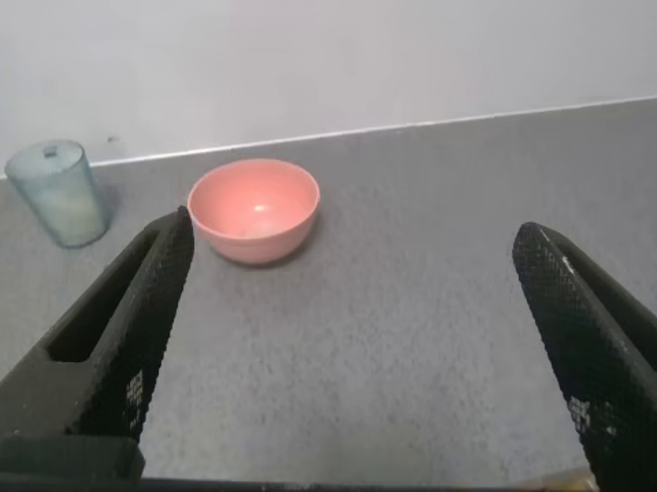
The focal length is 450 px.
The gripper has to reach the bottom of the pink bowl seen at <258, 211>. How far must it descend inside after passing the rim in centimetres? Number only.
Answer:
6.3
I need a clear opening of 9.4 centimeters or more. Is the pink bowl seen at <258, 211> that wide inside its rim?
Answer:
yes
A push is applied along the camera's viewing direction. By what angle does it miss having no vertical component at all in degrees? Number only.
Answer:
43
